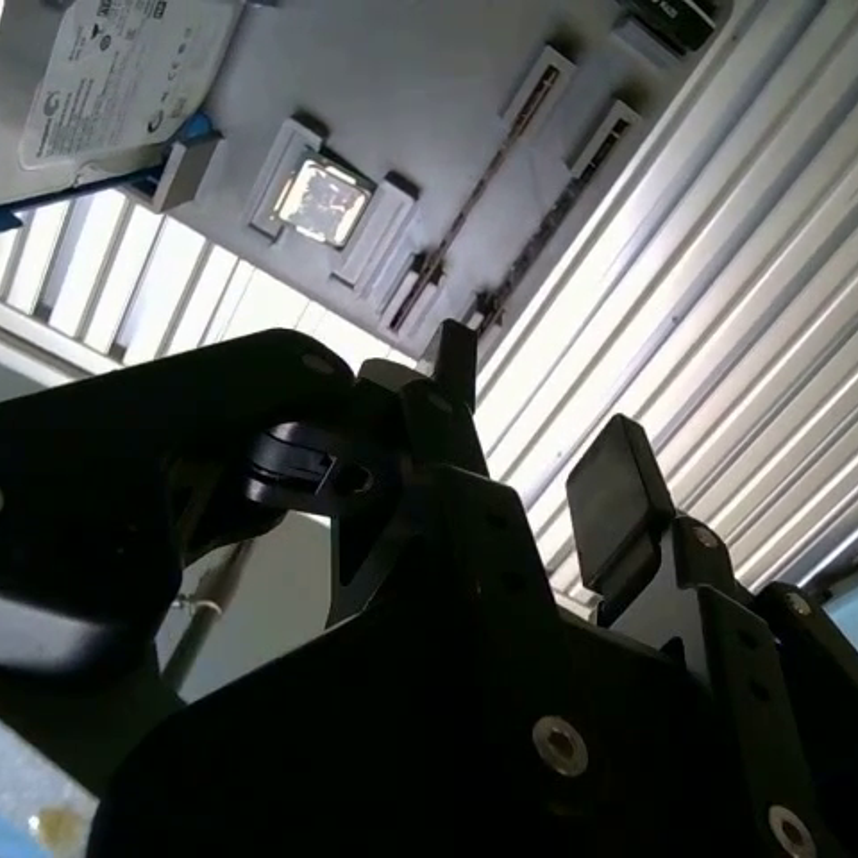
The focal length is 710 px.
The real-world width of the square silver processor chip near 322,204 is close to 35mm.
